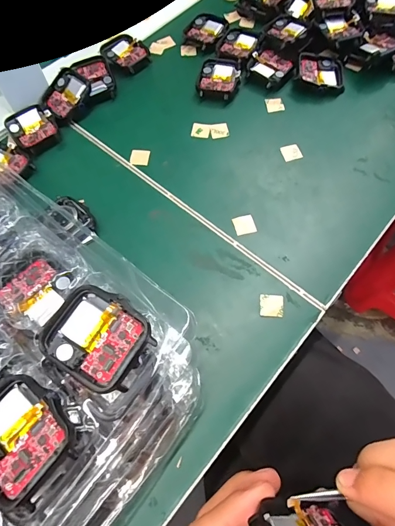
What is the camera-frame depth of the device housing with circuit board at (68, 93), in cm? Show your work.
Edges: (87, 81), (57, 122)
Real span across the view ≈ 4.7 cm
Span in the image = √((87 - 57)² + (122 - 81)²) = 51 px
Focal length ≈ 340 px
Distance from the camera = focal length · real span / span in the image = 340 · 4.7 / 51 = 31.3 cm
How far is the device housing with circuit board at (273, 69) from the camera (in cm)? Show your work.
Edges: (249, 58), (289, 79)
Real span across the view ≈ 4.1 cm
Span in the image = √((289 - 249)² + (79 - 58)²) = 45 px
Distance from the camera = focal length · real span / span in the image = 340 · 4.1 / 45 = 31.0 cm
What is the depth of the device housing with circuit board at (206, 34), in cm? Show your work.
Edges: (184, 29), (228, 29)
Real span across the view ≈ 4.4 cm
Span in the image = 228 - 184 = 44 px
Distance from the camera = focal length · real span / span in the image = 340 · 4.4 / 44 = 34.0 cm
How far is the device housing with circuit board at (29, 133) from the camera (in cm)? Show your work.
Edges: (22, 109), (45, 151)
Real span across the view ≈ 4.1 cm
Span in the image = √((45 - 22)² + (151 - 109)²) = 48 px
Distance from the camera = focal length · real span / span in the image = 340 · 4.1 / 48 = 29.0 cm
